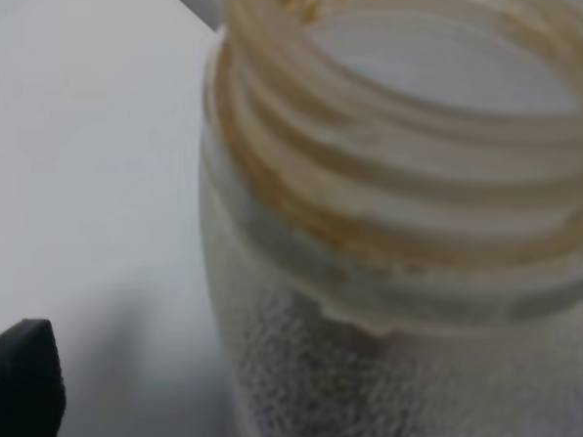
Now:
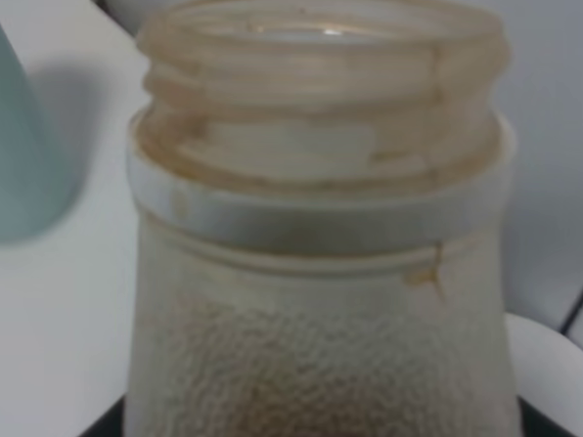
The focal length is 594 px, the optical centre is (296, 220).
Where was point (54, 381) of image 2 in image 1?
out of view
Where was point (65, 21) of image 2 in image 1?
out of view
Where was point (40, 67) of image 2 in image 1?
out of view
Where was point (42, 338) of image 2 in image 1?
out of view
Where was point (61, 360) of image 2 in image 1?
out of view
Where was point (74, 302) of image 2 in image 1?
out of view
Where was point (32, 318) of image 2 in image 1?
out of view
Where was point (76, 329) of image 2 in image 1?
out of view
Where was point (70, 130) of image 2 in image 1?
out of view
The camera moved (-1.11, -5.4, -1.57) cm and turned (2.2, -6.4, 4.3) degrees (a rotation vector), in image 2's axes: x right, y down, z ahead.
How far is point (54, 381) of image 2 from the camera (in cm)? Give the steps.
Same point in image 1: out of view, so can't triangulate
Depth by eye ≈ 20.0 cm
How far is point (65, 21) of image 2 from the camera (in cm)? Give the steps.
Same point in image 1: out of view, so can't triangulate
Depth by eye ≈ 33.9 cm
